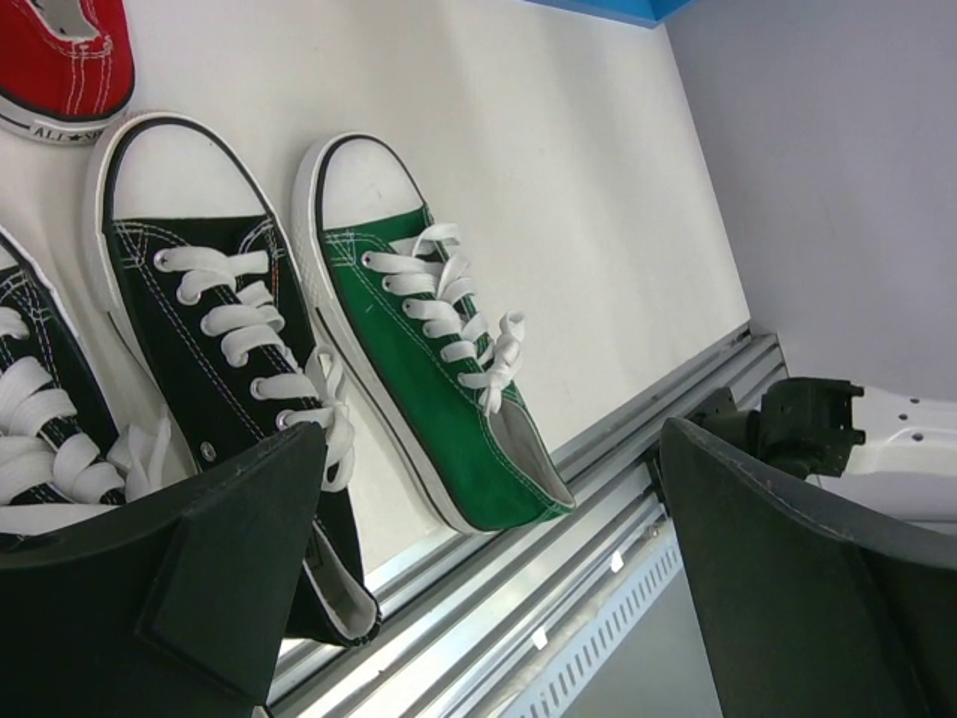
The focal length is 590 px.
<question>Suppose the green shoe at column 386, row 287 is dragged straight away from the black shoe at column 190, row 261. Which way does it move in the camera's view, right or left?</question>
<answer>Right</answer>
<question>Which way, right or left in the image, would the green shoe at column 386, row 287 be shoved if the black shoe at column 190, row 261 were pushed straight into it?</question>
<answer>Right</answer>
